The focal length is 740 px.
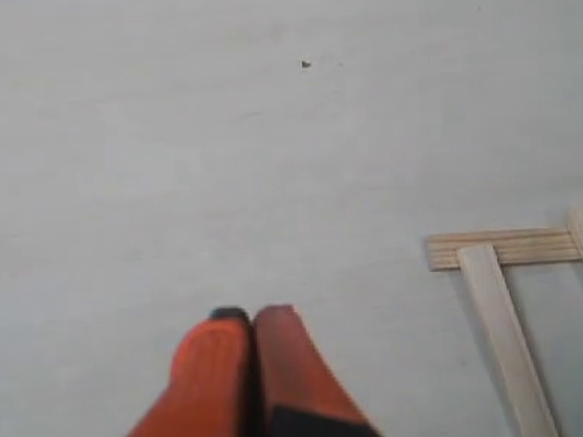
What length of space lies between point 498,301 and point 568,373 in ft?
0.156

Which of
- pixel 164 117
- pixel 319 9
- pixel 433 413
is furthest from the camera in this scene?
pixel 319 9

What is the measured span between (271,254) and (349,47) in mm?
147

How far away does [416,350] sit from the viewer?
0.376 meters

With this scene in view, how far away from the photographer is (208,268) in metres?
0.366

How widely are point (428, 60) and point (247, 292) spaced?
7.56 inches

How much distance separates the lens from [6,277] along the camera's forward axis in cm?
34.0

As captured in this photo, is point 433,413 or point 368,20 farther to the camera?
point 368,20

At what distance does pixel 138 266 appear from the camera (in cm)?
35.8

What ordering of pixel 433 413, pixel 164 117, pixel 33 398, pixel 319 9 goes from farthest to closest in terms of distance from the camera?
1. pixel 319 9
2. pixel 164 117
3. pixel 433 413
4. pixel 33 398

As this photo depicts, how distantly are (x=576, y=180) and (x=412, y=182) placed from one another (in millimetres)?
101

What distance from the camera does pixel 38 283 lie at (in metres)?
0.343

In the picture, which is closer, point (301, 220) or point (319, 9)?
point (301, 220)

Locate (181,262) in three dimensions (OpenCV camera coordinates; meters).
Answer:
(-0.054, 0.021, 0.364)

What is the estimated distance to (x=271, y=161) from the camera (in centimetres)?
39.9

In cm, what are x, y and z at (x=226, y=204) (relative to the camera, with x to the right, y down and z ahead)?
(-3.4, -0.7, 38.2)

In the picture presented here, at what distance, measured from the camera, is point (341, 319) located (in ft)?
1.222

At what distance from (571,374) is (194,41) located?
0.877 ft

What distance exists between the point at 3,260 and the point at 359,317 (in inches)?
6.85

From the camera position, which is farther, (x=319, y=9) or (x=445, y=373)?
(x=319, y=9)

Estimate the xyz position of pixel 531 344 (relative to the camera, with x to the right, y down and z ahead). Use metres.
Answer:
(0.121, 0.063, 0.392)

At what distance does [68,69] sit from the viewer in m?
0.392

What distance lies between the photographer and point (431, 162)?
424 millimetres
